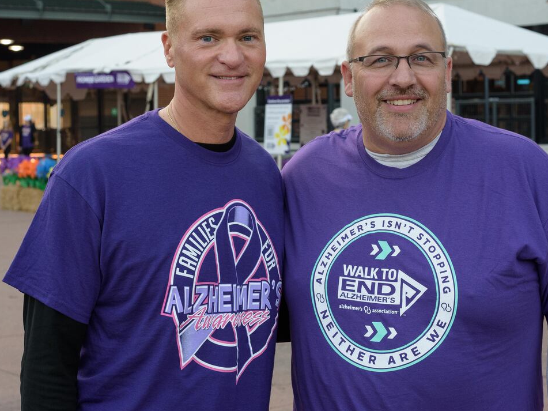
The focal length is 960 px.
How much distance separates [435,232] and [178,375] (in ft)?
2.42

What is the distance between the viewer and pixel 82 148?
7.70ft

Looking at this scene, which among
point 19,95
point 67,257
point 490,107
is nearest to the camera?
point 67,257

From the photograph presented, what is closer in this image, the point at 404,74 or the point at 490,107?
the point at 404,74

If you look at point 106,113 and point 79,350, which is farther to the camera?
point 106,113

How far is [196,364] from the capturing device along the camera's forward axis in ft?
7.69

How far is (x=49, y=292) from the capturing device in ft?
7.32

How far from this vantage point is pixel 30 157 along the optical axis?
19292 millimetres

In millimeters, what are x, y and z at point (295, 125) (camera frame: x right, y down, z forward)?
(596, -2241, 26675)

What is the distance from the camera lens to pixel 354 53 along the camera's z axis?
263 cm

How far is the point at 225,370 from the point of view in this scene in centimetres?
237

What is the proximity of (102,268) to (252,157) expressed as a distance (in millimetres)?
538

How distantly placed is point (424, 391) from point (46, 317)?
94 cm

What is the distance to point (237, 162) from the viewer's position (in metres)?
2.50

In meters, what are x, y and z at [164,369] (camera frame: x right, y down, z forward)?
(-0.26, 0.40, 2.32)

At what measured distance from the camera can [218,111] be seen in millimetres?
2451

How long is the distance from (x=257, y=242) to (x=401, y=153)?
18.1 inches

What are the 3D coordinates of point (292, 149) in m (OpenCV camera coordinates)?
(0.46, -1.41, 23.76)

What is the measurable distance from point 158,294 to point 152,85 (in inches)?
594

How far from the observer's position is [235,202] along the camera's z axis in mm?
2429

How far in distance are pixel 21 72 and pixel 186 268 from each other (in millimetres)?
17713

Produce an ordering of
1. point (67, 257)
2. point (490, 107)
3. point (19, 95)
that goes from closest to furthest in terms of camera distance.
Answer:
1. point (67, 257)
2. point (490, 107)
3. point (19, 95)

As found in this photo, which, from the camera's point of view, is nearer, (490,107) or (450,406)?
(450,406)
